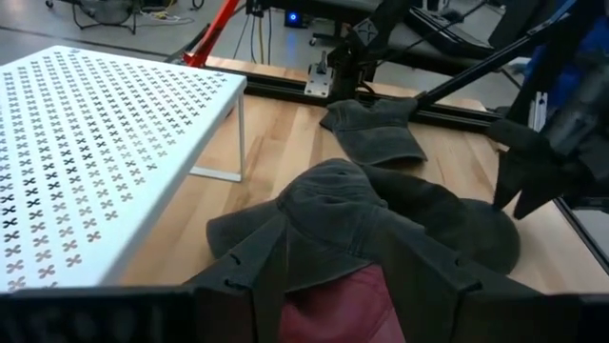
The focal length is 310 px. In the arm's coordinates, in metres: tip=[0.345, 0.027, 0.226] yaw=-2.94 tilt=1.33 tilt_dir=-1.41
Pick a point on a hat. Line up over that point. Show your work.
Hat: at (375, 138)
Where the gripper would land: (311, 329)
Error right in the image ≈ 0.122 m
Error up in the image ≈ 0.375 m
Image right, in the arm's axes = (cos(yaw), sin(yaw)) = (cos(-2.94), sin(-2.94)) = (-0.980, -0.200)
Image up, in the arm's axes = (-sin(yaw), cos(yaw)) = (0.200, -0.980)
Move = error right × image right + error up × image up = 0.122 × (-0.980, -0.200) + 0.375 × (0.200, -0.980) = (-0.045, -0.392) m
Target = tip + move = (0.345, 0.027) + (-0.045, -0.392) = (0.300, -0.365) m
Length of the move = √((-0.045)² + (-0.392)²) = 0.395 m
Lined up before the move (within 0.02 m)? 0.395 ≥ 0.02, so no
